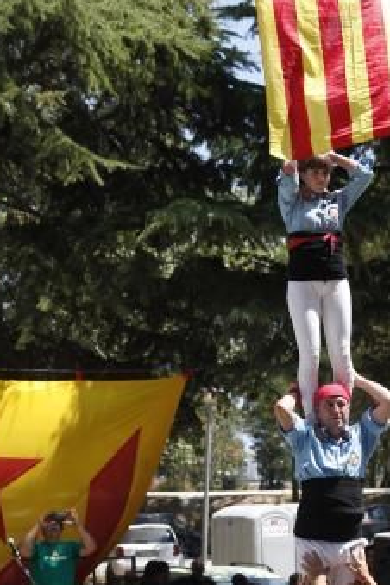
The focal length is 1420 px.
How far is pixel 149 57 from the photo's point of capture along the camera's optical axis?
14685 mm

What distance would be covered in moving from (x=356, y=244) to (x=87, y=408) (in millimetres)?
3285

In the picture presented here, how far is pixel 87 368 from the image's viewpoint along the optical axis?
16.2m

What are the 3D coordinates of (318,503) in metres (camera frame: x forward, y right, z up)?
(7.83, 0.68, -1.17)

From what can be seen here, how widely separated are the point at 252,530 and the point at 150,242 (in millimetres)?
14472

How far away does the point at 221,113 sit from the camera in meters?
15.8

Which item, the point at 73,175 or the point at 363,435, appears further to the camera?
the point at 73,175

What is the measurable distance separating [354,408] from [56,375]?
4004 mm

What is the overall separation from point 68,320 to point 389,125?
763cm

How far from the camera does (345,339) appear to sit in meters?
8.72

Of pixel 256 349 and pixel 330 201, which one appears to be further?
pixel 256 349

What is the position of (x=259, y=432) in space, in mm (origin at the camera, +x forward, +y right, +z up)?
(59290, 2705, -5855)

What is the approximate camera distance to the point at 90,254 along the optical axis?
14.9 meters

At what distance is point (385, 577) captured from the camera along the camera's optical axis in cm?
2182

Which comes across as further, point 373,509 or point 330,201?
point 373,509

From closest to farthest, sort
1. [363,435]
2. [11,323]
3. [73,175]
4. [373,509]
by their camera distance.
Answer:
1. [363,435]
2. [73,175]
3. [11,323]
4. [373,509]

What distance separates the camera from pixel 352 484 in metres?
7.87

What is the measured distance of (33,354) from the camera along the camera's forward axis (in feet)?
54.0

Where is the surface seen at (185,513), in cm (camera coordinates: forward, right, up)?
(4148, -29, -648)

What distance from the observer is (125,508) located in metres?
15.0

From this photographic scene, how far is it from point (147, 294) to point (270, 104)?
17.9 ft

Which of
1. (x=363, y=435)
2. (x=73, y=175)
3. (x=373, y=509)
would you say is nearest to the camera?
(x=363, y=435)

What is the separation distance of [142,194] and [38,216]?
4.61ft
